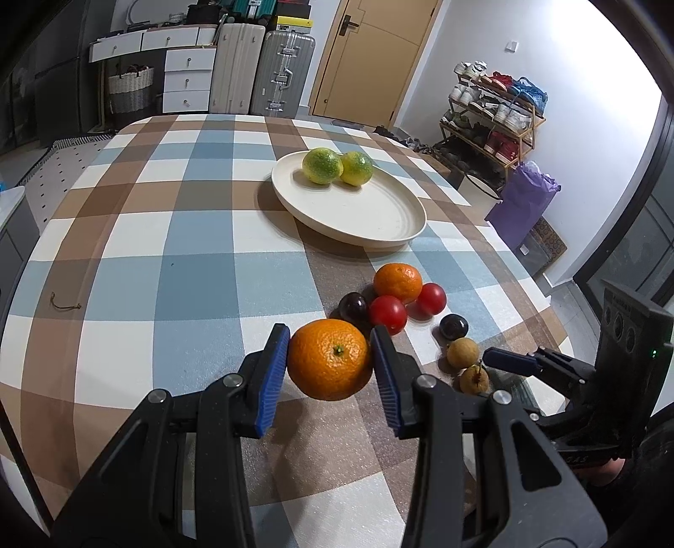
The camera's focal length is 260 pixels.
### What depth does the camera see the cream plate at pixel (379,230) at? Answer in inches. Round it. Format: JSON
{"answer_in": 13}

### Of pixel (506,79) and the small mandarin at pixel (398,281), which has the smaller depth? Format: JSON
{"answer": "small mandarin at pixel (398,281)"}

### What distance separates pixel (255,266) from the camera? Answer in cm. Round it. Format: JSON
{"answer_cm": 24}

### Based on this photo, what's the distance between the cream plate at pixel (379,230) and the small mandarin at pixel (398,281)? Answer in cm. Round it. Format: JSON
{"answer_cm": 12}

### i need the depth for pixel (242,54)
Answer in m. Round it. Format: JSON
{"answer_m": 1.32}

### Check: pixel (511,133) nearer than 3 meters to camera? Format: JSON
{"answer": true}

